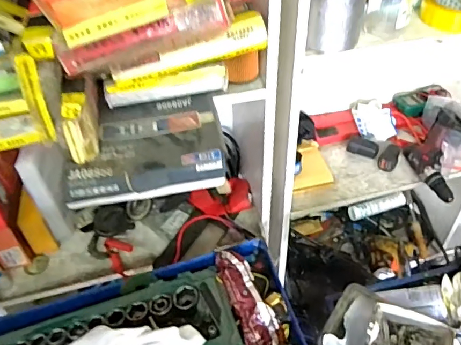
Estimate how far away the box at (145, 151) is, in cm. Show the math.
Endpoints: (64, 168), (225, 145)
Actual size ≈ 23.9 cm
Size in the image = sqrt((225 - 64)^2 + (168 - 145)^2) = 163 px
Focal length ≈ 420 px
Depth = focal length * actual size / size in the image = 420 * 23.9 / 163 = 61.6 cm
